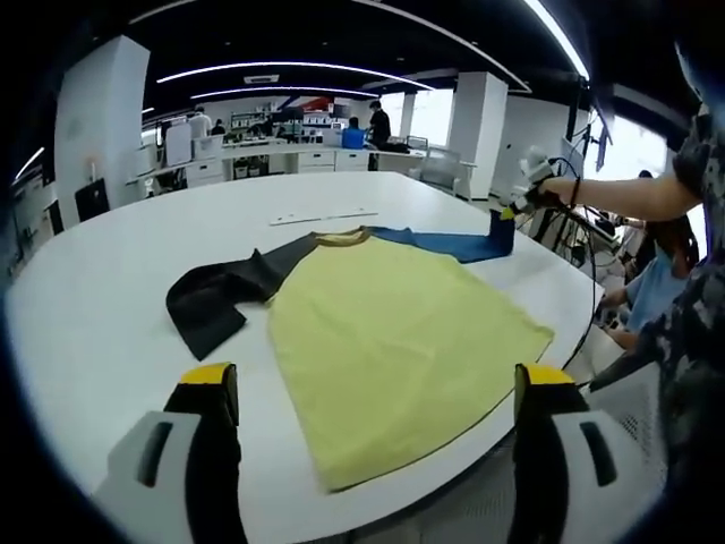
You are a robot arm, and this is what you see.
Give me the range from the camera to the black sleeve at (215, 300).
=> 27.1 centimeters from the camera.
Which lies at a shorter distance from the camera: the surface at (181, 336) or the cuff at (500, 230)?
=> It's the surface at (181, 336).
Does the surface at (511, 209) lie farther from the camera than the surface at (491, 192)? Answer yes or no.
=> no
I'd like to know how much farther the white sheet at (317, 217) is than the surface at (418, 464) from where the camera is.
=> Depth difference is 42.9 centimeters.
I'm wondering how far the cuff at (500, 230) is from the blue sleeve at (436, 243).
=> Roughly 16.4 centimeters in a straight line.
